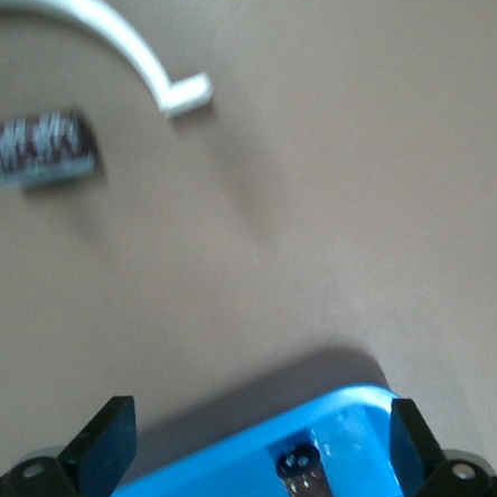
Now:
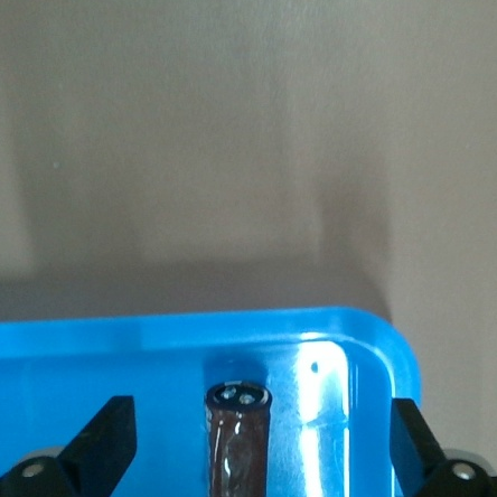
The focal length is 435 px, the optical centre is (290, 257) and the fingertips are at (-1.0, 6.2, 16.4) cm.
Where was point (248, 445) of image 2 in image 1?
[316, 492]
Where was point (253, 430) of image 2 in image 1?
[316, 480]
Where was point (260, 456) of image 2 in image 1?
[327, 494]
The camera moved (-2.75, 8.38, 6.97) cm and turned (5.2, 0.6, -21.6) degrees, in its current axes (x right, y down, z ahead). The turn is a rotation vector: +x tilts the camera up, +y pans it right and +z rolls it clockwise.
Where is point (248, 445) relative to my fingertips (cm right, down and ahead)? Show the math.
Match in image 1: (316, 492)
Lens distortion: small
Without the rotation = (316, 492) rotated by (-5.2, -0.6, 21.6) degrees = (212, 537)
Disparity in y = 537 − 445 = 92 px
Pixels from centre = 537 − 257 = 280 px
Depth = (focal length × move down − pixels from centre × move ahead) / disparity = (435 × 8.38 − 280 × 6.97) / 92 = (3645.3 − 1951.6) / 92 = 1693.7 / 92 = 18.4 cm
Right of the camera = (x − centre x) × depth / focal length = (248 − 290) × 18.4 / 435 = -1.8 cm
Down from the camera = (y − centre y) × depth / focal length = (445 − 257) × 18.4 / 435 = 8.0 cm
From the fingertips = (right, down, depth) − fingertips = (-1.8, 8.0, 18.4) − (-1.0, 6.2, 16.4) = (-0.8, 1.8, 2.0) cm
Between the fingers? no
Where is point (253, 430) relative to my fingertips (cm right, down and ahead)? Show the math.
Match in image 1: (316, 480)
Lens distortion: small
Without the rotation = (316, 480) rotated by (-5.2, -0.6, 21.6) degrees = (217, 524)
Disparity in y = 524 − 430 = 94 px
Pixels from centre = 524 − 257 = 267 px
Depth = (focal length × move down − pixels from centre × move ahead) / disparity = (435 × 8.38 − 267 × 6.97) / 94 = (3645.3 − 1860.99) / 94 = 1784.31 / 94 = 19.0 cm
Right of the camera = (x − centre x) × depth / focal length = (253 − 290) × 19.0 / 435 = -1.6 cm
Down from the camera = (y − centre y) × depth / focal length = (430 − 257) × 19.0 / 435 = 7.6 cm
From the fingertips = (right, down, depth) − fingertips = (-1.6, 7.6, 19.0) − (-1.0, 6.2, 16.4) = (-0.6, 1.4, 2.6) cm
Between the fingers? no
